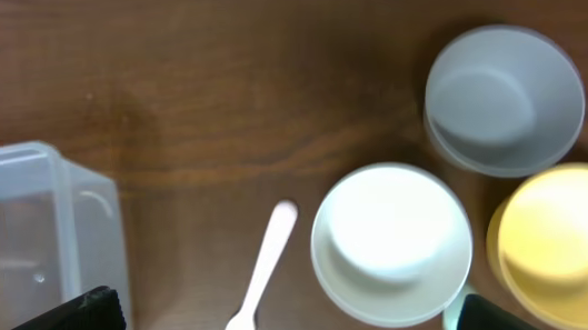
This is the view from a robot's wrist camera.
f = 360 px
Q1. Would cropping away the left half of this picture keep the part of the yellow bowl at <571, 246> in view?
A1. yes

Q2. Which direction of camera yaw, right or left, would bring the yellow bowl at <571, 246> closer to the middle of the image?
A2. right

Q3. Is the grey bowl at <505, 97>'s pixel x-coordinate less than half the image width?
A3. no

